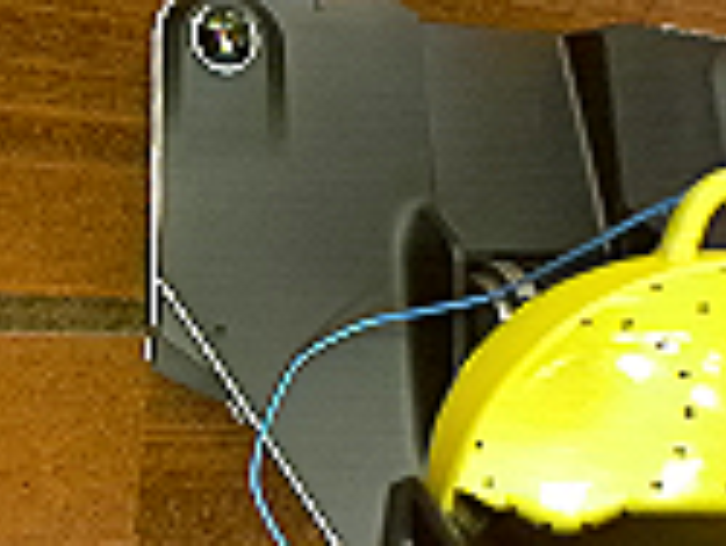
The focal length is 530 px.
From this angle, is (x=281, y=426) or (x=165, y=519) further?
(x=165, y=519)

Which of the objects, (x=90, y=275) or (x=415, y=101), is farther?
(x=90, y=275)

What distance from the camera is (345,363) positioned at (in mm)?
419

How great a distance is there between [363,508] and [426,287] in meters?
0.180

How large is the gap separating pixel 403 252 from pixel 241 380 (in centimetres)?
16.5

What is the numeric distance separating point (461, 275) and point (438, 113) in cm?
17.2

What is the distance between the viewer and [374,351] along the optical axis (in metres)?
0.424

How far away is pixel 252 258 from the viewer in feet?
1.352

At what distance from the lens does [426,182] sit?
453 mm

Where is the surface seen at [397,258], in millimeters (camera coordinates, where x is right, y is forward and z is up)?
(28, 435, 12)

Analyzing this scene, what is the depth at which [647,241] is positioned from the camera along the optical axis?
0.518 meters

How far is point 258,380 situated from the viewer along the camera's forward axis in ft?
1.318

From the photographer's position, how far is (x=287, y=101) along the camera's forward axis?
17.22 inches

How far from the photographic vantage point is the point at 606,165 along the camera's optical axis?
531 millimetres

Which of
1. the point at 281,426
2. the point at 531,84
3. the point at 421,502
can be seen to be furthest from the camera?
the point at 531,84

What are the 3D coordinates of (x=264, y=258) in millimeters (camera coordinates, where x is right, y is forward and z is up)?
(-79, 414, 12)

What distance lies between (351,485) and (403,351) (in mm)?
111

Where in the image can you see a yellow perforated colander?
[635, 397]
